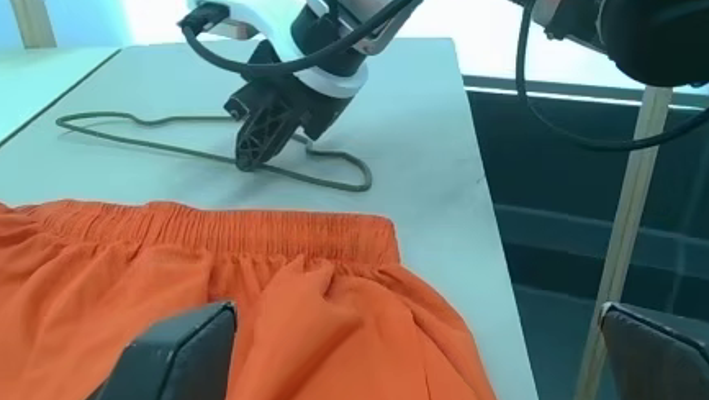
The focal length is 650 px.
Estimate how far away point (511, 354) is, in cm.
30.0
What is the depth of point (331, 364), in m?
0.273
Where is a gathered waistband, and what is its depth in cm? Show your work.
Position in the image: (287, 233)
Opposite edges: (23, 213), (395, 241)
Apparent size = sqrt((395 - 23)^2 + (241 - 213)^2) = 373 px
Actual size ≈ 21.0 cm
Distance from the camera = focal length * actual size / apparent size = 650 * 21.0 / 373 = 36.6 cm
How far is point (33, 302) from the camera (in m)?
0.314
